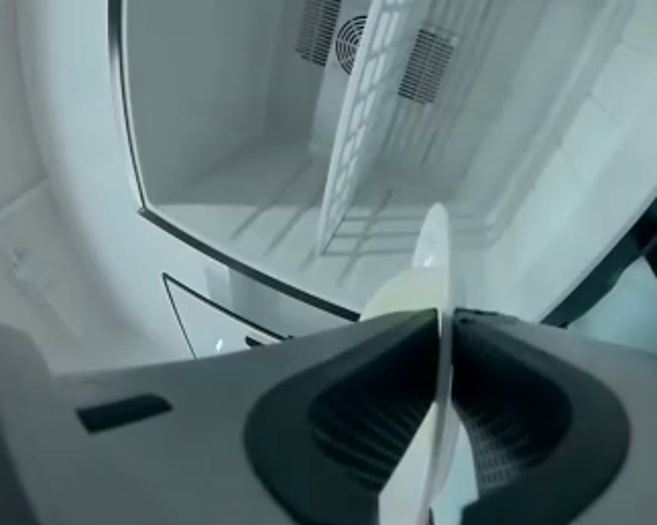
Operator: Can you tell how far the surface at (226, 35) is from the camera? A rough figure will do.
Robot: about 27 cm
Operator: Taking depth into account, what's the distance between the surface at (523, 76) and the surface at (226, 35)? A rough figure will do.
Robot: about 33 cm
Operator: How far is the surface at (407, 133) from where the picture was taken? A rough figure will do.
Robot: about 36 cm
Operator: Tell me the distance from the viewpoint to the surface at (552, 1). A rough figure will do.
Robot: about 17 cm
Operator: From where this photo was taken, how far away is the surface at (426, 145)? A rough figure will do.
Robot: about 36 cm
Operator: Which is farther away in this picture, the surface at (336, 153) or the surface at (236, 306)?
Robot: the surface at (236, 306)
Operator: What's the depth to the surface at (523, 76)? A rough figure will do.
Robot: about 24 cm
